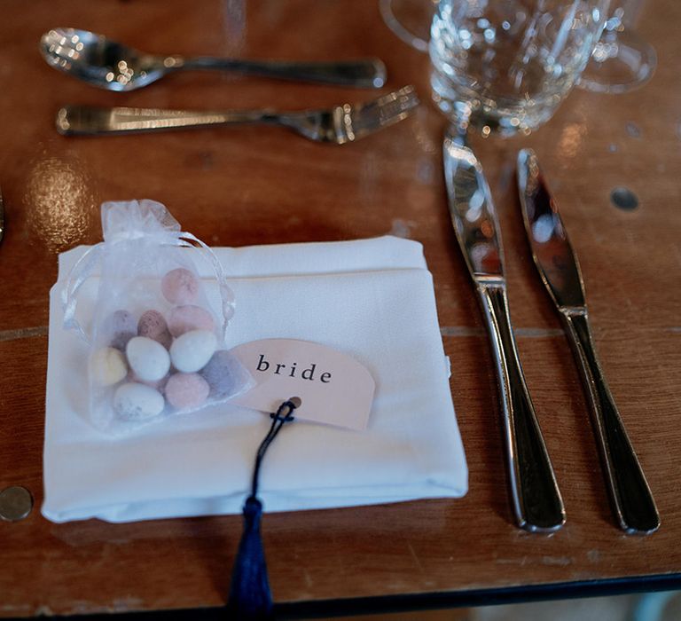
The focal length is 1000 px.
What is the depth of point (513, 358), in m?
0.495
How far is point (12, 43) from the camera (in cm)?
61.4
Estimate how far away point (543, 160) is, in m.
0.596
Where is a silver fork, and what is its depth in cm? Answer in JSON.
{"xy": [296, 121], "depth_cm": 58.8}
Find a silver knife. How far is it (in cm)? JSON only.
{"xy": [510, 374], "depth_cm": 48.9}
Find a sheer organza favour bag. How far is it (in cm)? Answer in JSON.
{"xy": [151, 321], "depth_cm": 44.2}
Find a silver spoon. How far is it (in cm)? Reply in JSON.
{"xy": [152, 68], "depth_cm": 60.4}
